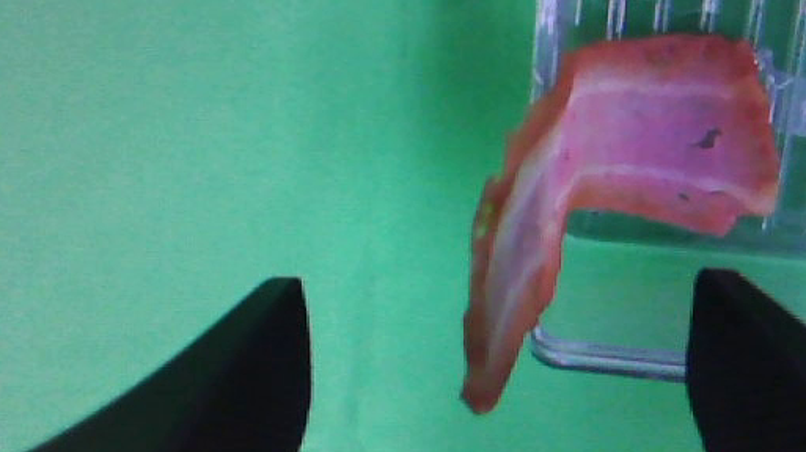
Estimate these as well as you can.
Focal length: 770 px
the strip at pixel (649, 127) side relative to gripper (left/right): right
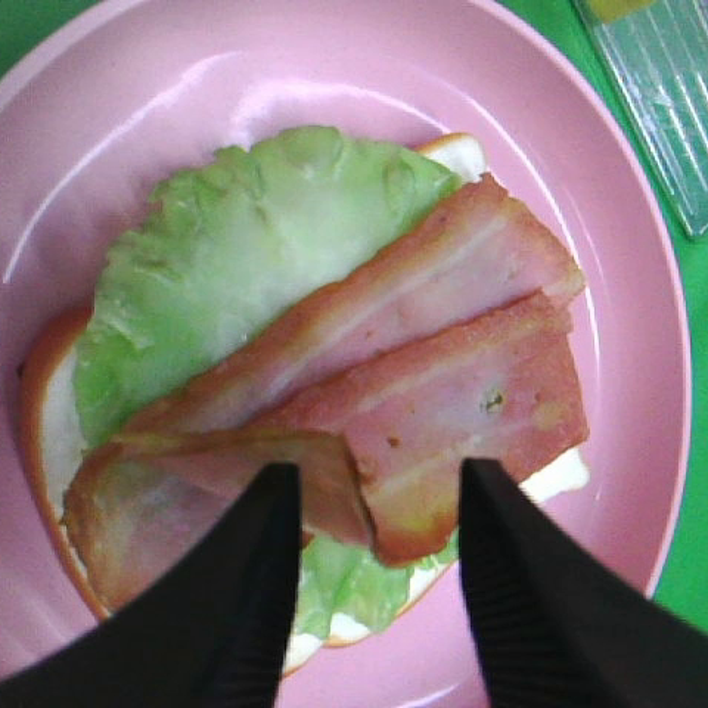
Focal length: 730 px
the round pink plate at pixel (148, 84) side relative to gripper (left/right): left
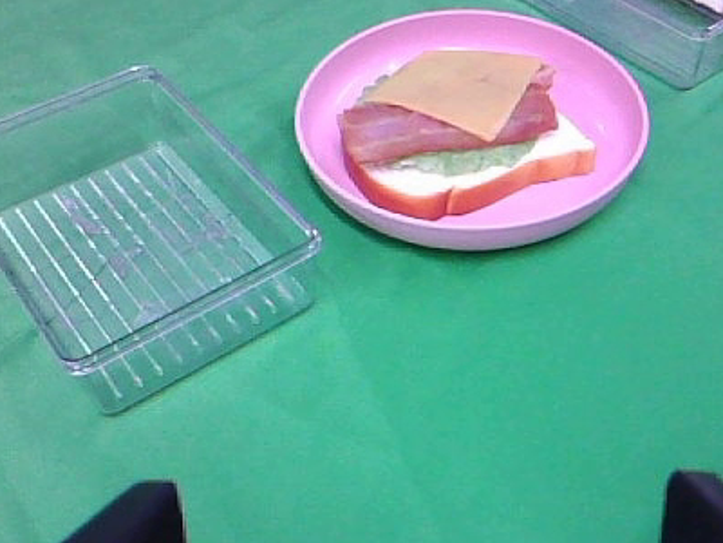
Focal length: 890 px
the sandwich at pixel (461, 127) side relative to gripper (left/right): right
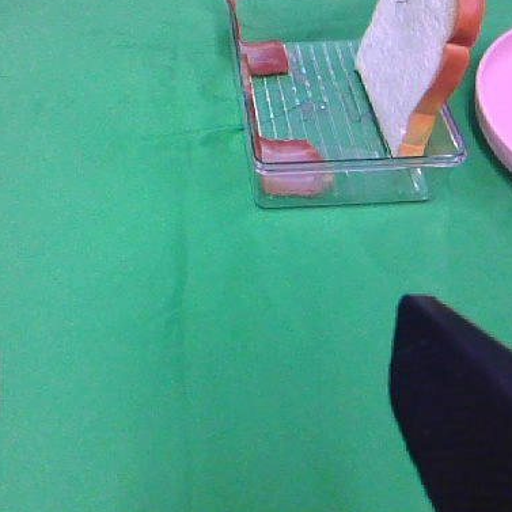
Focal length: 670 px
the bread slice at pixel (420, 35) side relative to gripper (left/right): right
